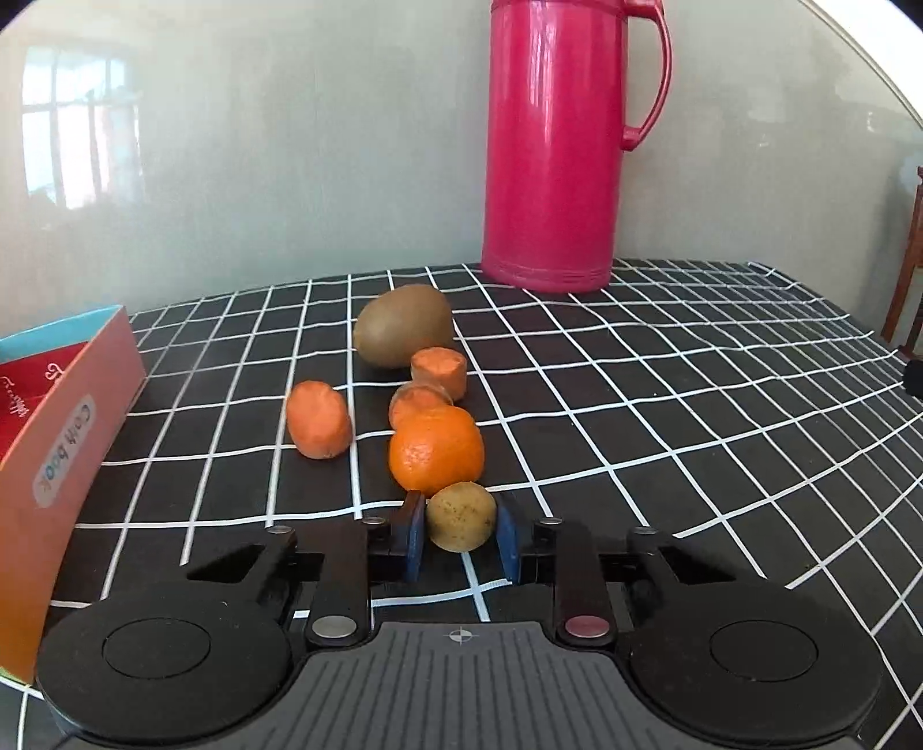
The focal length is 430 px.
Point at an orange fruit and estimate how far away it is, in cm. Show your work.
Position in the image: (437, 446)
Edge pixels: (389, 466), (480, 434)
Span in pixels = √((480 - 389)² + (466 - 434)²) = 96 px
Actual span ≈ 3.9 cm
Depth = focal length × actual span / span in pixels = 430 × 3.9 / 96 = 17.5 cm
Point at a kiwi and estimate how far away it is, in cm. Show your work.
Position in the image: (411, 318)
Edge pixels: (356, 349), (449, 304)
Span in pixels = √((449 - 356)² + (349 - 304)²) = 103 px
Actual span ≈ 6.1 cm
Depth = focal length × actual span / span in pixels = 430 × 6.1 / 103 = 25.5 cm
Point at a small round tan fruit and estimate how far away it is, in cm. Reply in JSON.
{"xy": [460, 511], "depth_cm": 13.8}
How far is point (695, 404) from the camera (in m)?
0.241
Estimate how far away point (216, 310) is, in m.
0.353
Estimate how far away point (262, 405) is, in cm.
23.4
